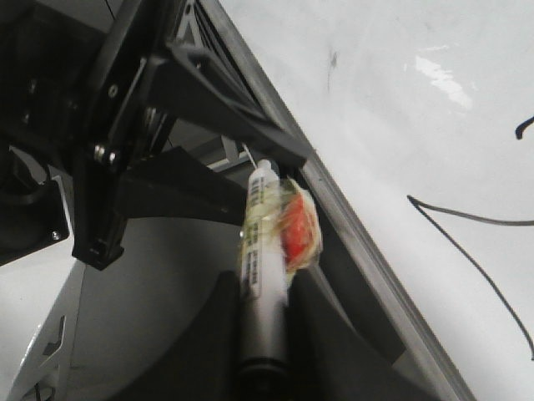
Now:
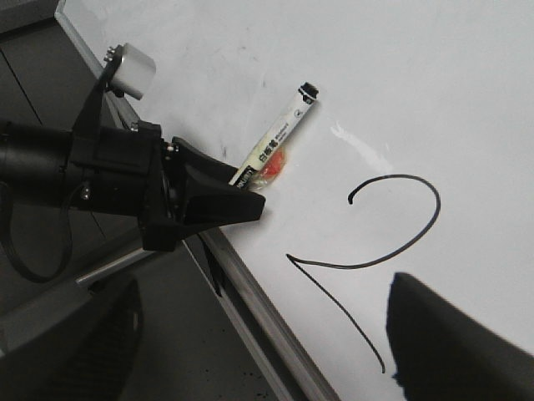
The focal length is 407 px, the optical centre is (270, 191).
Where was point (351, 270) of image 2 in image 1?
[504, 226]
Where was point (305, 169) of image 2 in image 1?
[451, 86]
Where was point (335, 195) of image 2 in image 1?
[496, 125]
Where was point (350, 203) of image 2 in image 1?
[519, 138]
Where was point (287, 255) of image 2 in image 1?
[408, 196]
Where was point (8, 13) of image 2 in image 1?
out of view
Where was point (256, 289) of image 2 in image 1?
[360, 232]
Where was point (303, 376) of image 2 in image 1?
[415, 344]
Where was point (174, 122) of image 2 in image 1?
[271, 20]
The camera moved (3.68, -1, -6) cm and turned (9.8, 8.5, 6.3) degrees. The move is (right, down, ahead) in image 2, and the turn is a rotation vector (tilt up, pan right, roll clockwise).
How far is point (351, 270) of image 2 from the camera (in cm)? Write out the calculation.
Same point in image 1: (504, 226)
Lens distortion: small
With the camera's turn undone = (504, 226) rotated by (-9.8, -8.5, -6.3) degrees = (440, 271)
Parallax in x = 440 - 351 = 89 px
Pixels from centre = 440 - 270 = 170 px
Depth = (focal length * move right - pixels from centre * move ahead) / parallax = (407 * 3.68 - 170 * (-6)) / 89 = (1497.76 - (-1020)) / 89 = 2517.76 / 89 = 28.3 cm
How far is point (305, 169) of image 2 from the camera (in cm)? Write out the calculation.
Same point in image 1: (451, 86)
Lens distortion: small
With the camera's turn undone = (451, 86) rotated by (-9.8, -8.5, -6.3) degrees = (371, 147)
Parallax in x = 371 - 305 = 66 px
Pixels from centre = 371 - 270 = 101 px
Depth = (focal length * move right - pixels from centre * move ahead) / parallax = (407 * 3.68 - 101 * (-6)) / 66 = (1497.76 - (-606)) / 66 = 2103.76 / 66 = 31.9 cm
